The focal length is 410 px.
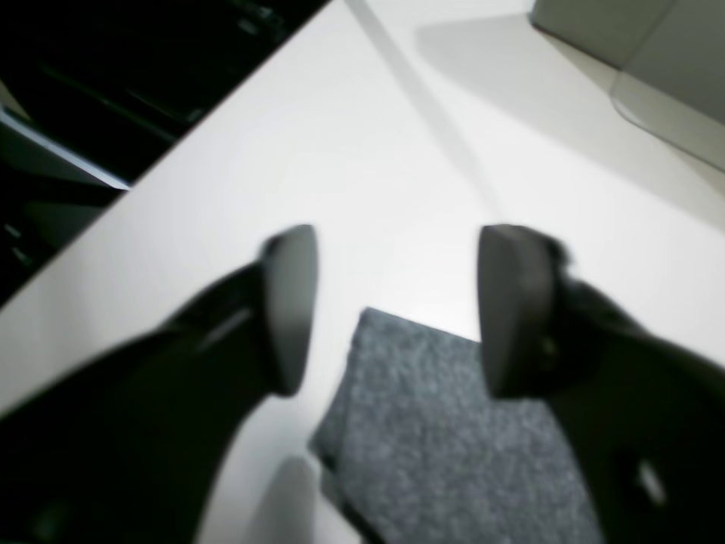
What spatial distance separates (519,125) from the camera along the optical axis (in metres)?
0.348

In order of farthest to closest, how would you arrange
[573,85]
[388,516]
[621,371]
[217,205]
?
[573,85] > [217,205] > [388,516] > [621,371]

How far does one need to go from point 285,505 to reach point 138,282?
0.522 ft

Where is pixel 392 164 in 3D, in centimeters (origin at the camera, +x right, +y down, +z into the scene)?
(2.4, -8.3, 31.9)

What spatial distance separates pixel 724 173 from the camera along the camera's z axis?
344 mm

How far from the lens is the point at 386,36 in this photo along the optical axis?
381 millimetres

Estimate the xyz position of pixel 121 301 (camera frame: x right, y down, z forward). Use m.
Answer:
(-0.144, 0.018, 0.262)

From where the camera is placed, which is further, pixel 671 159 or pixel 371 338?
pixel 671 159

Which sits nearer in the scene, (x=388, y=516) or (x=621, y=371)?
(x=621, y=371)

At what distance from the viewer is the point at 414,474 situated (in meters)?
0.227

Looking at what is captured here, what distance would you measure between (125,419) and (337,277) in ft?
0.722

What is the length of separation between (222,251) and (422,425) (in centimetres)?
16.9

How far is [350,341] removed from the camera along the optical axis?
0.259 m

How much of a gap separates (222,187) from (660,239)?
13.33 inches

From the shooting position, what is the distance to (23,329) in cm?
25.2

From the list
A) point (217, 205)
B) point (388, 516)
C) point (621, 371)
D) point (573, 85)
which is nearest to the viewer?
point (621, 371)

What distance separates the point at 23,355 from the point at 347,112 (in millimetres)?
266

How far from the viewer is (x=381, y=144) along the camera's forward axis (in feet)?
1.071

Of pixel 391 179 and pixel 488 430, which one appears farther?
pixel 391 179

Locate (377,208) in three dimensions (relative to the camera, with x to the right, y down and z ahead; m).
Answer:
(0.012, -0.047, 0.301)

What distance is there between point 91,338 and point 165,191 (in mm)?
105

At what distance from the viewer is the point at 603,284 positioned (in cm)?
28.7

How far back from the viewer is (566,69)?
1.260ft
